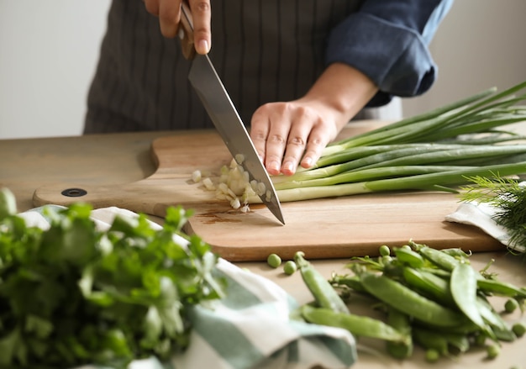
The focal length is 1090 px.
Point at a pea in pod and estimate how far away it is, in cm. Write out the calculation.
Position in the image: (353, 324)
Opposite edges: (301, 310), (407, 338)
Span in pixels = √((407 − 301)² + (338 − 310)²) = 110 px
Physical span ≈ 8.2 cm
Depth = focal length × physical span / span in pixels = 1090 × 8.2 / 110 = 81.3 cm
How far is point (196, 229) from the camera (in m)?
0.979
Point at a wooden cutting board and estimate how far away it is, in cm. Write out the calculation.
Position in the image: (262, 225)
Opposite edges: (40, 188), (501, 245)
Span in pixels = √((501 − 40)² + (245 − 188)²) = 465 px
Physical span ≈ 43.0 cm
Depth = focal length × physical span / span in pixels = 1090 × 43.0 / 465 = 100.8 cm
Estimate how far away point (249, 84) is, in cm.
128.8
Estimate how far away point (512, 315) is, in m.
0.858
